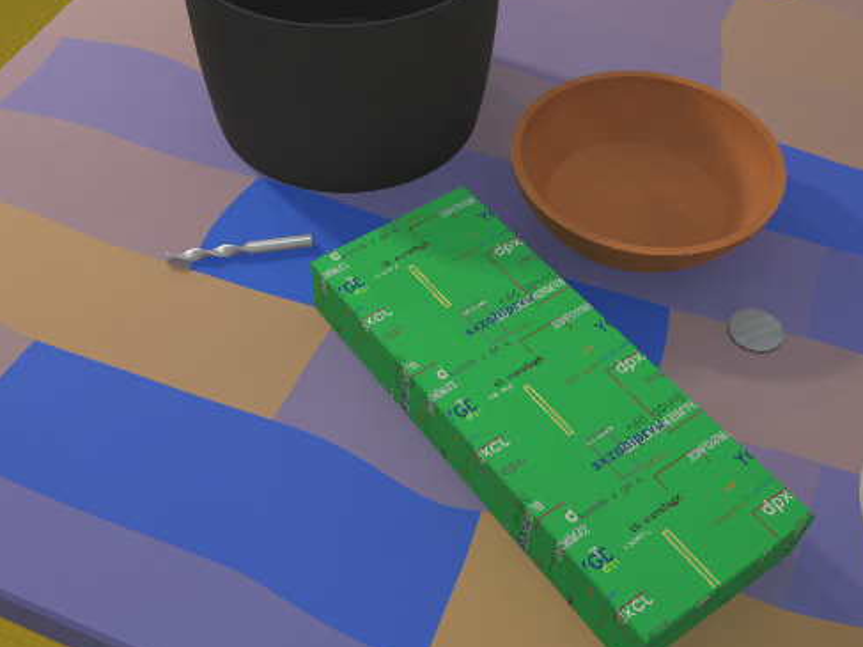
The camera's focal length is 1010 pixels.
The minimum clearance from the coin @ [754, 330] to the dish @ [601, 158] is 2.3 cm.
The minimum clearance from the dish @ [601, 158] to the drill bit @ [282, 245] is 8.9 cm.
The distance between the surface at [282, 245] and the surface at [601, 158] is 15.0 cm.
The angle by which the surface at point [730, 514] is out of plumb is 90°.
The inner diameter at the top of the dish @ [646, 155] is 10.5 cm.
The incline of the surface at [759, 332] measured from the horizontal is 0°.
